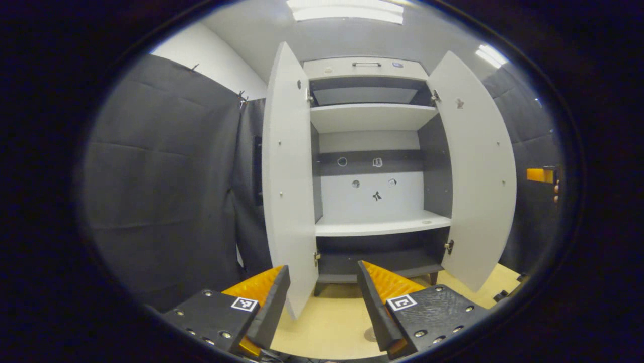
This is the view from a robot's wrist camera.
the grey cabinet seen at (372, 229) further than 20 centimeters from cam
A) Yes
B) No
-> A
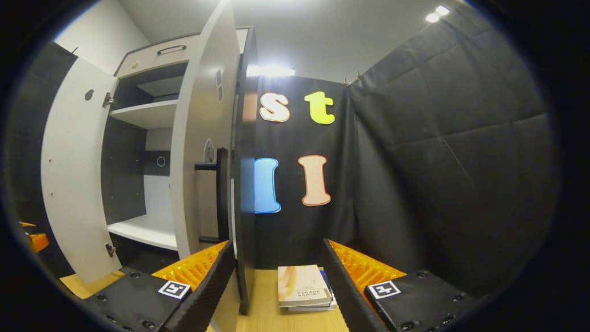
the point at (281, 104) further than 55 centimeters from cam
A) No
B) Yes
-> B
